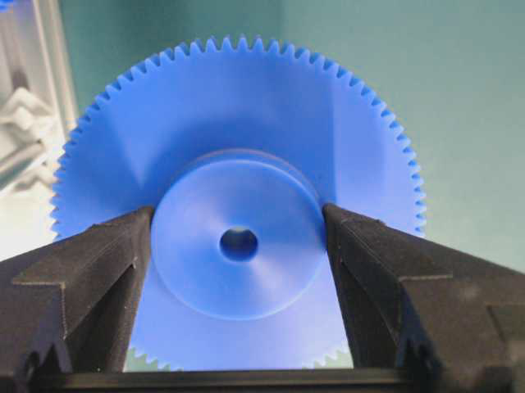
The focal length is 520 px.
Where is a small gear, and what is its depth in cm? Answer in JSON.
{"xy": [234, 138], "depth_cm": 16.2}
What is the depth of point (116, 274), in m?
0.13
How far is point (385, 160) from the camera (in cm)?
16.7
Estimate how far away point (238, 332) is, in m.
0.18
